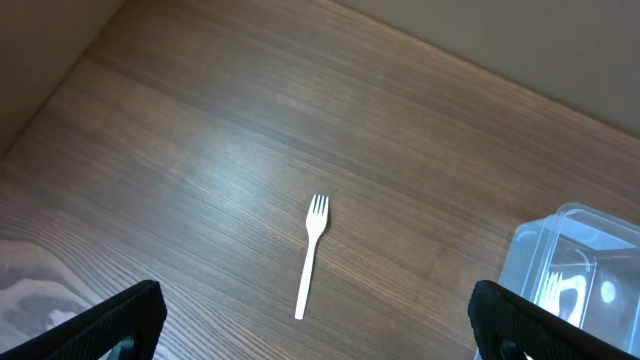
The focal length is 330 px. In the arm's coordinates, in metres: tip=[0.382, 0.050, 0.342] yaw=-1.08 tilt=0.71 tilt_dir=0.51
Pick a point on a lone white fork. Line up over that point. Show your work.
Lone white fork: at (309, 256)
Going straight down, the gripper lands at: (323, 271)
Error right in the picture ≈ -0.019 m
Error up in the picture ≈ 0.019 m
Picture right, in the arm's axes = (cos(yaw), sin(yaw)) = (cos(-1.08), sin(-1.08)) = (0.471, -0.882)
Picture up, in the arm's axes = (-sin(yaw), cos(yaw)) = (0.882, 0.471)
Move = error right × picture right + error up × picture up = -0.019 × (0.471, -0.882) + 0.019 × (0.882, 0.471) = (0.008, 0.026) m
New position = tip + move = (0.382, 0.050) + (0.008, 0.026) = (0.390, 0.076) m
Length of the move = √(0.008² + 0.026²) = 0.027 m
Lined up before the move (within 0.02 m)? 0.027 ≥ 0.02, so no
